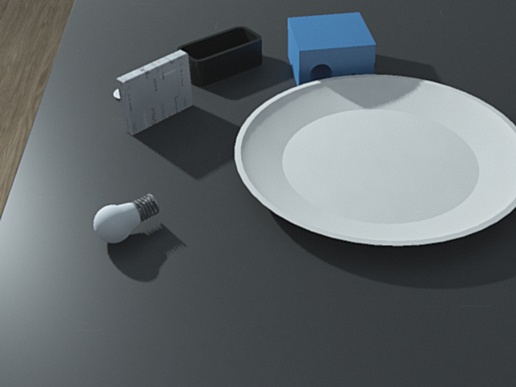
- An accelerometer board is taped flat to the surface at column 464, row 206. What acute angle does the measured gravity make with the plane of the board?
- About 72°
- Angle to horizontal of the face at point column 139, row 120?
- About 90°
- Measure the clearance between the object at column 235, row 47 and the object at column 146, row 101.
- About 2.8 centimeters
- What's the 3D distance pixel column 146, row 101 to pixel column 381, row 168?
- About 21.0 centimeters
